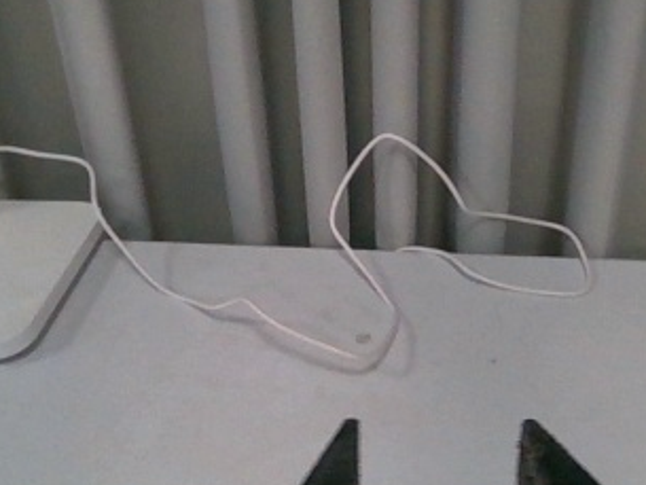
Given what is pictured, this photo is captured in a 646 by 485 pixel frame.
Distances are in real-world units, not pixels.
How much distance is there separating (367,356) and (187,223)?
22.4 centimetres

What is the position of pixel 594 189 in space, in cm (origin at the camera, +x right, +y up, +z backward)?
(17.8, 3.5, -54.7)

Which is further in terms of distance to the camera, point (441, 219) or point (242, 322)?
point (441, 219)

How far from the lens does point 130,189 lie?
2.014 ft

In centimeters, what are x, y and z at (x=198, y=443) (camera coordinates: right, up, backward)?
(-6.3, -10.2, -42.8)

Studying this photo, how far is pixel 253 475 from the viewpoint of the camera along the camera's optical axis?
0.407m

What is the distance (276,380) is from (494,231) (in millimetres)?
194

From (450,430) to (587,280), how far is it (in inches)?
6.51

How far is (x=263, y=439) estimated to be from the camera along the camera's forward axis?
42.8cm

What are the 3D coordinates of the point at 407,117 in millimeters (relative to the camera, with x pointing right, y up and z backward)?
(54, 79, -534)

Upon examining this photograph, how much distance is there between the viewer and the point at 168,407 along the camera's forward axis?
45.2 cm

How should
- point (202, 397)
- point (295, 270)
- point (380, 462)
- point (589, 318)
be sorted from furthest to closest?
point (295, 270)
point (589, 318)
point (202, 397)
point (380, 462)

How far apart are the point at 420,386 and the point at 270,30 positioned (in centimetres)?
25.2

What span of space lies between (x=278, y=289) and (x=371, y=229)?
0.088 meters

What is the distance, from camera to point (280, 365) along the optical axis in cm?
47.6

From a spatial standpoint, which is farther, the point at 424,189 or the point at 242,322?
the point at 424,189

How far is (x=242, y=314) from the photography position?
20.47 inches

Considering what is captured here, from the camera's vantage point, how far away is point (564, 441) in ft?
1.364

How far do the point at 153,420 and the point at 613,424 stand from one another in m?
0.237

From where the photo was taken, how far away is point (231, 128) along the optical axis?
57.8cm

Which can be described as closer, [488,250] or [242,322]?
[242,322]

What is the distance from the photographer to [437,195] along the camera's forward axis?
22.47 inches

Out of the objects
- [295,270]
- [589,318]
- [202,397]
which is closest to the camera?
[202,397]
